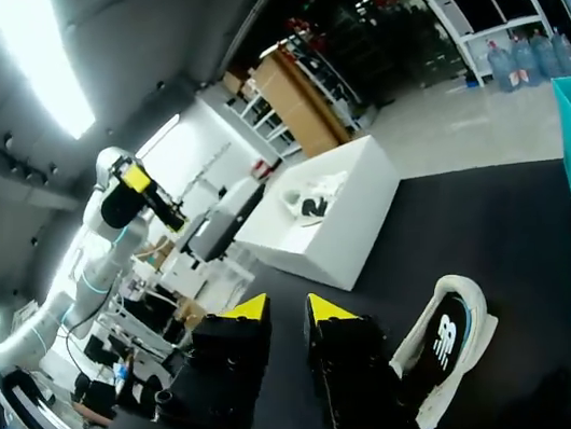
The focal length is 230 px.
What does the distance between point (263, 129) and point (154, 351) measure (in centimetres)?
483.1

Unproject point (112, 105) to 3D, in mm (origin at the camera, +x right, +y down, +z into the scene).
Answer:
(-3102, -1949, 2856)

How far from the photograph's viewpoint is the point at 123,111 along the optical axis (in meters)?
3.360

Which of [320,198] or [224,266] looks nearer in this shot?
[320,198]

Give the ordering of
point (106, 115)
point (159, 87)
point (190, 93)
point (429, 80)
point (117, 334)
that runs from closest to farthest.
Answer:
point (117, 334) → point (429, 80) → point (106, 115) → point (159, 87) → point (190, 93)

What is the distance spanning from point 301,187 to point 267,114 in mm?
4157

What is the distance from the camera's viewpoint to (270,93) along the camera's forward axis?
3.308 meters

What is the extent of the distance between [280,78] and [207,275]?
3.430m

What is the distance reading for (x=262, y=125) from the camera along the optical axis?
506.2 cm

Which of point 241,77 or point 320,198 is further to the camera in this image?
point 241,77

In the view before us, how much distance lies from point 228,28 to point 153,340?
4.626 m

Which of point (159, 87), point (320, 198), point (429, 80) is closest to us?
point (320, 198)

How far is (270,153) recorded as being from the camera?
527.5cm

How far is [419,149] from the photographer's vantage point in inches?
70.89

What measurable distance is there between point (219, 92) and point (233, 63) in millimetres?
849

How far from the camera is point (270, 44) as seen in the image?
3.803 metres

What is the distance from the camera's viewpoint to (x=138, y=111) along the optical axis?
384.6cm

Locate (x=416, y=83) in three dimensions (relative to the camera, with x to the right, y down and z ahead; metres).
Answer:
(2.060, -2.076, 2.740)

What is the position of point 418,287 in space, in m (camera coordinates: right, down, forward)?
(0.210, 0.115, 0.304)

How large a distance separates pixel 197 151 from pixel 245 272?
3823 millimetres

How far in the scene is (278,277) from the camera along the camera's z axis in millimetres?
634

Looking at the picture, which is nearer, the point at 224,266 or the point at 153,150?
the point at 224,266

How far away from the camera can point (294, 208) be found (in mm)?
679
